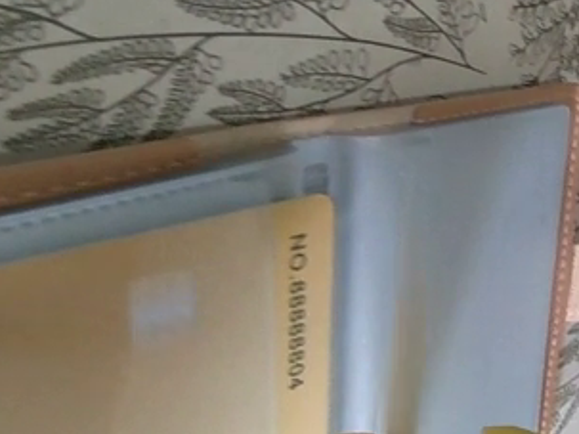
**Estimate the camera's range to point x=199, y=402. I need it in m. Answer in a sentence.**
The camera is 0.104 m from point x=199, y=402.

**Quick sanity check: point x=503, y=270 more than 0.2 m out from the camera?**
no

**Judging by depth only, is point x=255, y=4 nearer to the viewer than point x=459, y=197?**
yes

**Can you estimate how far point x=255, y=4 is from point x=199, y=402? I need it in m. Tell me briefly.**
0.055 m

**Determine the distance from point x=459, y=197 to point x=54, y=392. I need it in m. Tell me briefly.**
~0.077 m

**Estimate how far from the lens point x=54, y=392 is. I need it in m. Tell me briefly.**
Maybe 0.090 m.

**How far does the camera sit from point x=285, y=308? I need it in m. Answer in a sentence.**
It's 0.109 m away.

